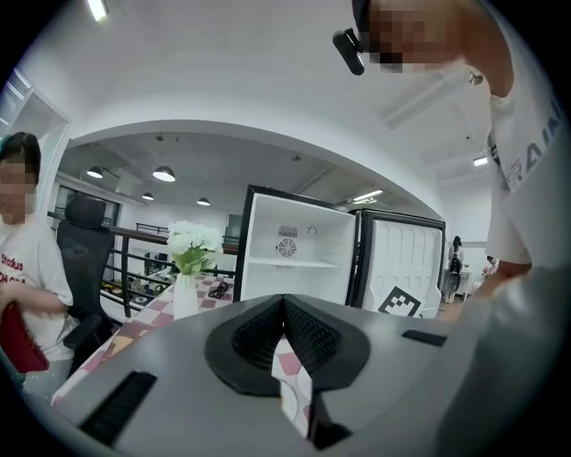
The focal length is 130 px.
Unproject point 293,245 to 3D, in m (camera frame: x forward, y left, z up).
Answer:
(0.608, -0.045, -0.070)

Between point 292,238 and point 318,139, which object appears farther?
point 318,139

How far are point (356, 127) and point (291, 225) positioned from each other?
6.670 feet

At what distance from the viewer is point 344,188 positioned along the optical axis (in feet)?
13.186

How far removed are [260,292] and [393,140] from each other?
3.130 m

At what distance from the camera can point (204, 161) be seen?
9.743 feet

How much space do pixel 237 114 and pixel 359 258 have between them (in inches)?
62.67

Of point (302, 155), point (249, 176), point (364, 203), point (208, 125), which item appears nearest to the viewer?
point (208, 125)

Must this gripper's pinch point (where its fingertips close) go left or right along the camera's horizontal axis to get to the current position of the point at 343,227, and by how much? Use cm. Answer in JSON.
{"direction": "right", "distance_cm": 23.3}

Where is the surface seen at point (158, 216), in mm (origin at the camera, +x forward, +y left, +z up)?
(4523, 5307, 562)

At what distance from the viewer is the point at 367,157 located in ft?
5.071

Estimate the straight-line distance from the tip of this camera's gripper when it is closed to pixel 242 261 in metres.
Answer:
0.266

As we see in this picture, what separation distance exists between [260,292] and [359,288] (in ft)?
1.320

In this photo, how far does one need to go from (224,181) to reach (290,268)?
13.897ft

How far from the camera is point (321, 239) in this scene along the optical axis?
25.04 inches

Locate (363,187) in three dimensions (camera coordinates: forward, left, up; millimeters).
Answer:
(3766, -2514, 1309)

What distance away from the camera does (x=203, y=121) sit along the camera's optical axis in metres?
1.002

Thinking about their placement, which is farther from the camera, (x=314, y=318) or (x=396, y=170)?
(x=396, y=170)

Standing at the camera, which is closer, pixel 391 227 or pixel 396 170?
pixel 391 227

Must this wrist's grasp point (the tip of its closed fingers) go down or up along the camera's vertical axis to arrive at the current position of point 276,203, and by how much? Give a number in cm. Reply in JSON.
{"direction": "up", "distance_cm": 13.5}

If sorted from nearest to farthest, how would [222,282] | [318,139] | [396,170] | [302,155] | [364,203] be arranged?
[222,282] → [318,139] → [396,170] → [302,155] → [364,203]

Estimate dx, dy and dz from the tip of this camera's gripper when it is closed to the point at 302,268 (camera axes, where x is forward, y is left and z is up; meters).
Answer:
(0.520, -0.082, -0.132)

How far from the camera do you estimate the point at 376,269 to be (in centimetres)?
40.5

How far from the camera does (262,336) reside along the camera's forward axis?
0.077 meters

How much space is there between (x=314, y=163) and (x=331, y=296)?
3132mm

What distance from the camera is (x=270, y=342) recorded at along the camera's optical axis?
0.278 feet

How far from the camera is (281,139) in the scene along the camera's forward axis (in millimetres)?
1255
